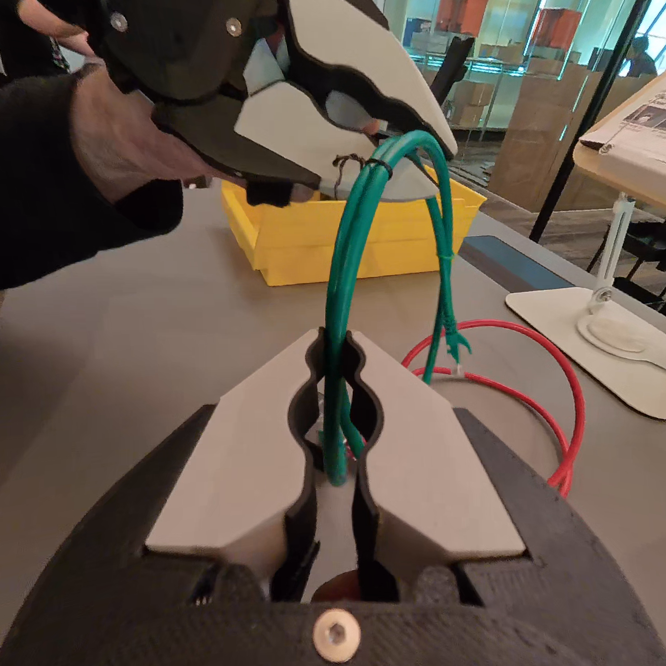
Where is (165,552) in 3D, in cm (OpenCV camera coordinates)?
(-2.7, 3.6, 6.0)

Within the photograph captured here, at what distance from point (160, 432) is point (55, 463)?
0.216ft

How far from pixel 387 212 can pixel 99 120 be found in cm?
30.7

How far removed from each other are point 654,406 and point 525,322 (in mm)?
155

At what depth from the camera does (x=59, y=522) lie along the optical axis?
0.220 metres

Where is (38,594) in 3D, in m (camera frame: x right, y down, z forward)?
(-0.044, 0.039, 0.054)

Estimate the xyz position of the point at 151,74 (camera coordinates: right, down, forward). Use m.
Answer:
(-0.071, -0.099, 0.163)

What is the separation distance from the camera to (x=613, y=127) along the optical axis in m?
0.448

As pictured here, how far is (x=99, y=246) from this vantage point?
28.1 cm

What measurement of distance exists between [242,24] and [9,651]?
0.656 ft

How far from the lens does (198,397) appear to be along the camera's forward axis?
313mm

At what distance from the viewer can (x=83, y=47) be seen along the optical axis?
61.00 inches

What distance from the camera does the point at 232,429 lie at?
0.086 metres

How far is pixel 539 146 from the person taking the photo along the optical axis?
3.149 meters

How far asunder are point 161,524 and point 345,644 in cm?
3.7

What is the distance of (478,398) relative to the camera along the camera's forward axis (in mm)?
350

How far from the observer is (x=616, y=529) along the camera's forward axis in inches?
9.99

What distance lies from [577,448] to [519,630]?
28.9 centimetres
